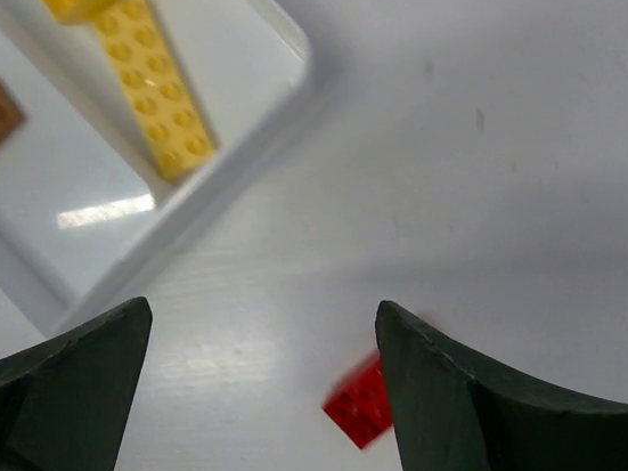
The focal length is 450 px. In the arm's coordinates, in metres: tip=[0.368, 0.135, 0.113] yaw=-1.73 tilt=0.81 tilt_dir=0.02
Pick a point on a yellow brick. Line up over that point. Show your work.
Yellow brick: pixel (129, 32)
Spot straight below the gripper: (302, 275)
Error right in the picture ≈ -0.091 m
Error up in the picture ≈ 0.129 m
Picture right, in the arm's axes = (cos(yaw), sin(yaw)) = (cos(-1.73), sin(-1.73)) = (-0.159, -0.987)
Picture up, in the arm's axes = (-sin(yaw), cos(yaw)) = (0.987, -0.159)
Move = error right × picture right + error up × picture up = -0.091 × (-0.159, -0.987) + 0.129 × (0.987, -0.159) = (0.142, 0.069) m
New position = tip + move = (0.368, 0.135) + (0.142, 0.069) = (0.510, 0.204) m
Length of the move = √(0.142² + 0.069²) = 0.158 m
Lined up before moving (within 0.02 m)? 0.158 ≥ 0.02, so no
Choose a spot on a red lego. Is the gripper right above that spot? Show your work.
Red lego: pixel (357, 405)
Spot straight below the gripper: (302, 275)
Error right in the picture ≈ 0.031 m
Error up in the picture ≈ -0.066 m
Picture right, in the arm's axes = (cos(yaw), sin(yaw)) = (cos(-1.73), sin(-1.73)) = (-0.159, -0.987)
Picture up, in the arm's axes = (-sin(yaw), cos(yaw)) = (0.987, -0.159)
Move = error right × picture right + error up × picture up = 0.031 × (-0.159, -0.987) + (-0.066) × (0.987, -0.159) = (-0.070, -0.020) m
New position = tip + move = (0.368, 0.135) + (-0.070, -0.020) = (0.298, 0.115) m
Length of the move = √((-0.070)² + (-0.020)²) = 0.073 m
Lined up (within 0.02 m)? 0.073 ≥ 0.02, so no
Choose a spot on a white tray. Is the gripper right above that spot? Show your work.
White tray: pixel (66, 211)
Spot straight below the gripper: (302, 275)
Error right in the picture ≈ -0.137 m
Error up in the picture ≈ 0.036 m
Picture right, in the arm's axes = (cos(yaw), sin(yaw)) = (cos(-1.73), sin(-1.73)) = (-0.159, -0.987)
Picture up, in the arm's axes = (-sin(yaw), cos(yaw)) = (0.987, -0.159)
Move = error right × picture right + error up × picture up = -0.137 × (-0.159, -0.987) + 0.036 × (0.987, -0.159) = (0.057, 0.129) m
New position = tip + move = (0.368, 0.135) + (0.057, 0.129) = (0.425, 0.264) m
Length of the move = √(0.057² + 0.129²) = 0.141 m
Lined up (within 0.02 m)? 0.141 ≥ 0.02, so no
